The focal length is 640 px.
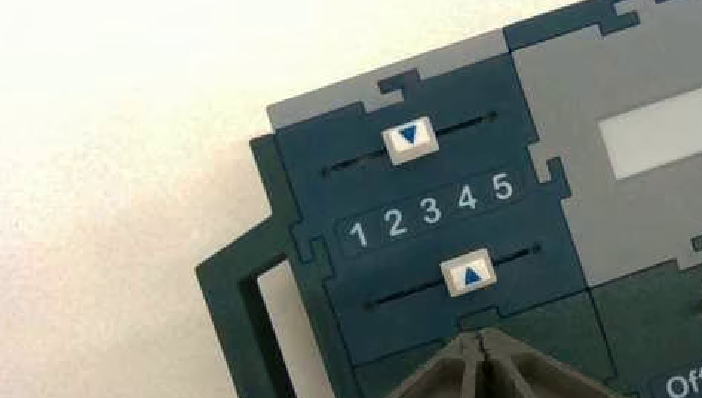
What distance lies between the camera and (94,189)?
370mm

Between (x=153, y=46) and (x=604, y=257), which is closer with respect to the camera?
(x=604, y=257)

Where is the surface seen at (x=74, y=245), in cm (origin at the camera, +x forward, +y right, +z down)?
(37.0, -14.8, 2.6)

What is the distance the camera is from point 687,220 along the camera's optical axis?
0.246 metres

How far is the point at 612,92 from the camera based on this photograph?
254 millimetres

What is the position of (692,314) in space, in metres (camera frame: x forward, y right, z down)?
(0.244, 0.139, 0.047)

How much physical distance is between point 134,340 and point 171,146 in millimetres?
108

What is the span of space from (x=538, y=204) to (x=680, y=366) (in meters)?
0.089

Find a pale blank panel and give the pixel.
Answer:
[665, 131]

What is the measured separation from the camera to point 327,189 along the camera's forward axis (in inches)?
10.60

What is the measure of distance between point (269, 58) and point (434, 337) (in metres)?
0.185

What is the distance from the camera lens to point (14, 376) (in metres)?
0.368

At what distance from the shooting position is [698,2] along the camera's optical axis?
0.250 m

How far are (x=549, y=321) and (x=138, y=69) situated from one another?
25.8cm

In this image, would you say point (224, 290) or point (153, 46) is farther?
point (153, 46)

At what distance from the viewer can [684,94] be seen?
249 mm

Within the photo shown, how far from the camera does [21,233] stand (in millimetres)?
374

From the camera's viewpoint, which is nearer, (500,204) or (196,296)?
(500,204)
